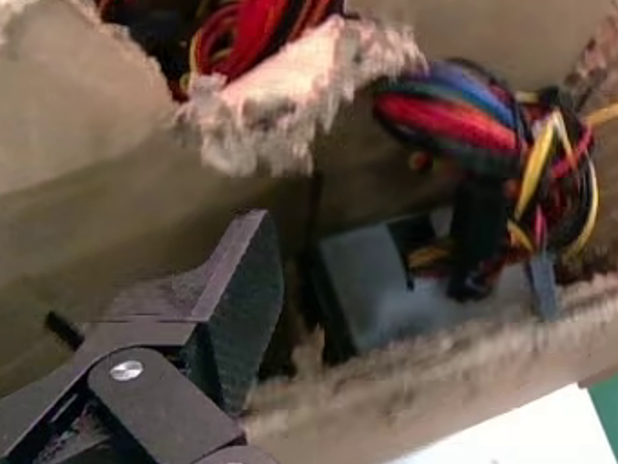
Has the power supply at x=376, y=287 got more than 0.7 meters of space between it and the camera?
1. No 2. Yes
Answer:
1
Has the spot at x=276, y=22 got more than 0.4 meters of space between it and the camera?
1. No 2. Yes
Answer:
1
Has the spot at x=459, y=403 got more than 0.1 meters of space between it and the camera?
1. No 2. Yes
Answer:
2
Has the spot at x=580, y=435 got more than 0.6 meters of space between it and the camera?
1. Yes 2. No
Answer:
2
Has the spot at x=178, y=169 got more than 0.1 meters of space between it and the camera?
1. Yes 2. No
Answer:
1
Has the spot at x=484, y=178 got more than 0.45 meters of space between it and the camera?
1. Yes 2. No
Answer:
2
